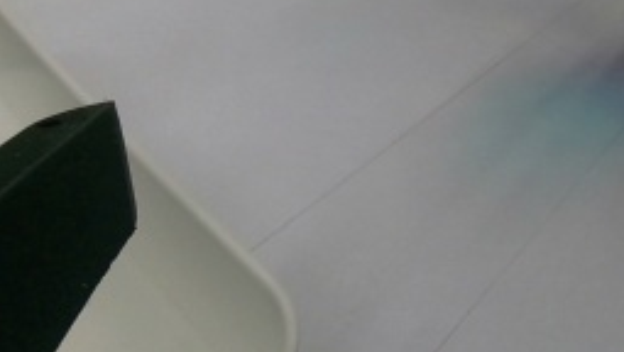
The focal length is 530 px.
camera proximity the point at x=485, y=77 vs the point at x=346, y=257: the point at x=346, y=257
the point at x=170, y=321 range from camera: 228 millimeters
sensor-to-point at x=559, y=15 distance: 408 millimeters
distance from camera to the point at x=336, y=77: 339 millimeters
